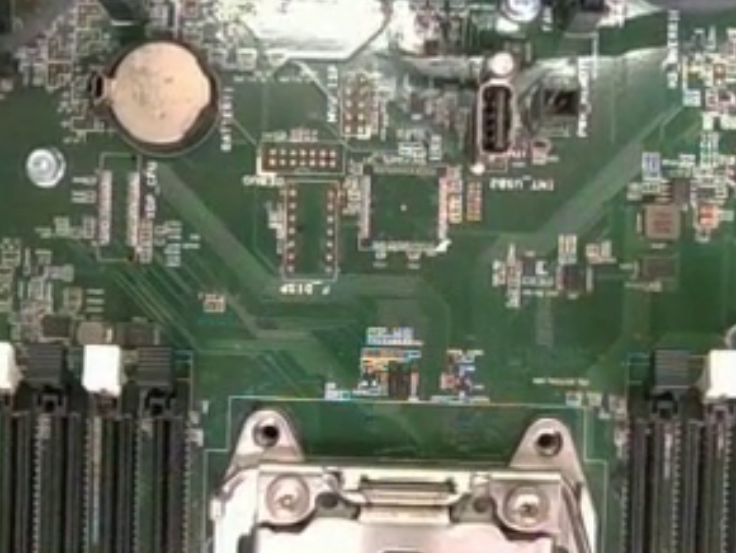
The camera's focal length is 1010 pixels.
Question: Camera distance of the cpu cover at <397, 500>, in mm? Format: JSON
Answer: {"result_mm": 192}

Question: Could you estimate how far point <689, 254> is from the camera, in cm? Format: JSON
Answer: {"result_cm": 20.2}

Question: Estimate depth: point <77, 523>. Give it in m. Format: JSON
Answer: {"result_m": 0.196}

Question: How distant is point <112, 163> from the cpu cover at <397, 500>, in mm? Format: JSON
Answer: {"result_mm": 88}

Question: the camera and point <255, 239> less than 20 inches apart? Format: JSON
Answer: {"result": true}

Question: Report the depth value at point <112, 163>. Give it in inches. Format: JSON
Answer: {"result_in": 8.0}

